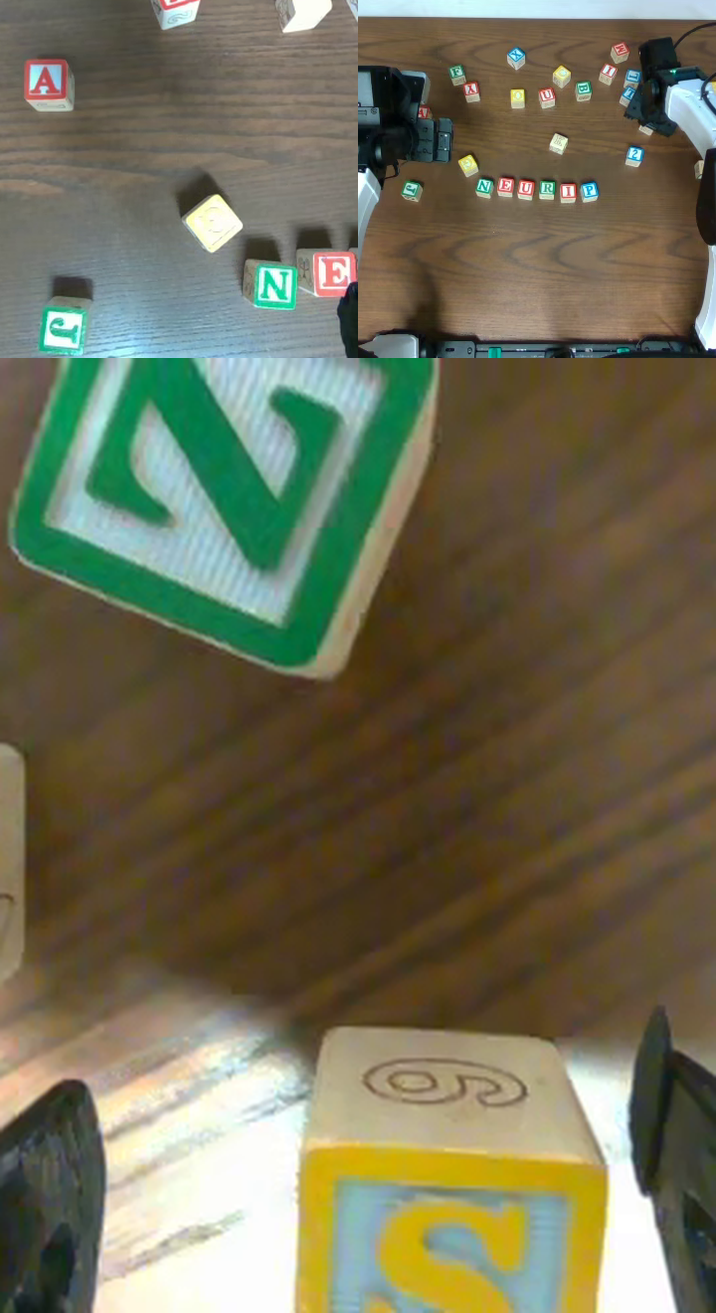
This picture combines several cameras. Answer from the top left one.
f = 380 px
<question>i need the depth for the green-lettered cube at column 63, row 329
Roughly is fine.</question>
<answer>25 centimeters</answer>
<question>i need the depth for the yellow cube at column 212, row 222
Roughly is fine.</question>
<answer>26 centimeters</answer>
<question>i need the depth for point column 265, row 30
Roughly is fine.</question>
<answer>31 centimeters</answer>
<question>i need the depth for point column 169, row 254
Roughly is fine.</question>
<answer>29 centimeters</answer>
<question>i need the depth for point column 54, row 151
Roughly is fine.</question>
<answer>29 centimeters</answer>
<question>i need the depth for point column 139, row 167
Roughly is fine.</question>
<answer>29 centimeters</answer>
<question>What's the camera depth reading for point column 18, row 67? Roughly is fine.</question>
<answer>29 centimeters</answer>
